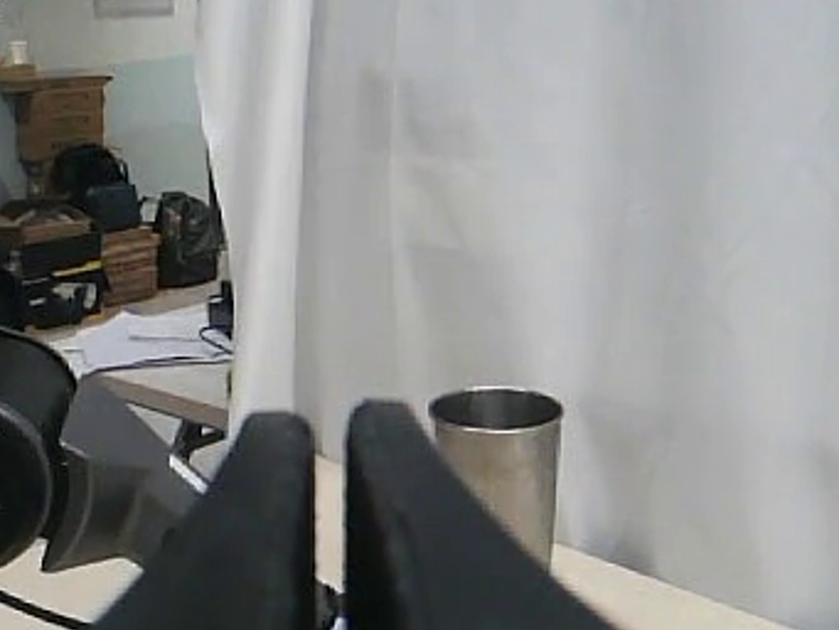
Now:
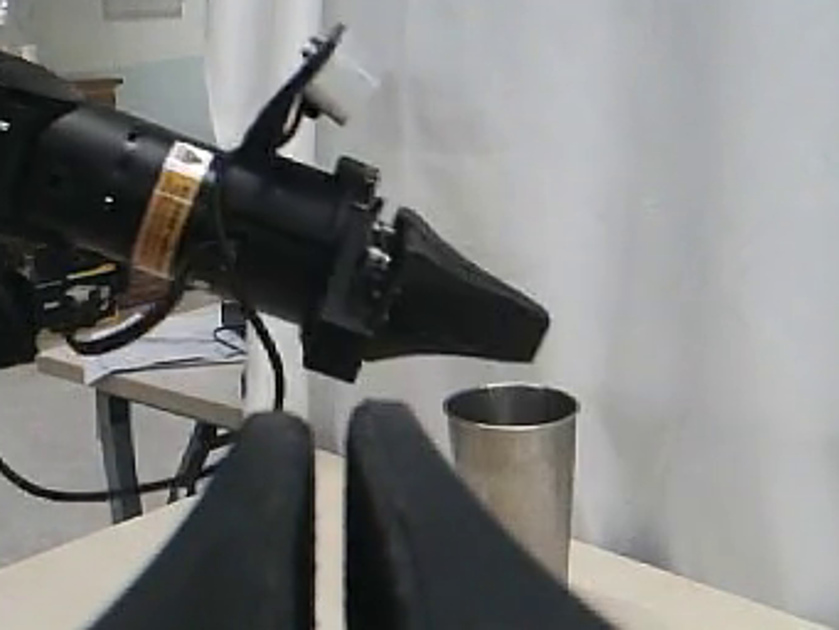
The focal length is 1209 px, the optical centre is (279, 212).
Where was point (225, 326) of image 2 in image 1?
[211, 325]
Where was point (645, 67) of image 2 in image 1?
[636, 74]
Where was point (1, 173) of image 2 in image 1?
moved
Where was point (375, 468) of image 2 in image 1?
on the gripper
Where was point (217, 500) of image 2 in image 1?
on the gripper
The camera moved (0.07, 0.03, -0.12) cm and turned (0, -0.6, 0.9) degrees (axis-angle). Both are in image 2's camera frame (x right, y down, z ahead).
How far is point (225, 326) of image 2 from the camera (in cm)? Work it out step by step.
Match in image 1: (211, 325)
Lens distortion: small
With the camera's turn undone = (211, 325) rotated by (0, 0.6, -0.9) degrees = (225, 326)
Disparity in x = 225 - 225 = 0 px, too small to triangulate
Depth by eye: about 185.1 cm
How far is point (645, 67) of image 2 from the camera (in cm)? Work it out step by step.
Match in image 1: (636, 74)
Lens distortion: small
With the camera's turn undone = (636, 74) rotated by (0, 0.6, -0.9) degrees = (648, 68)
Disparity in x = 648 - 645 = 3 px, too small to triangulate
Depth by eye: about 79.8 cm
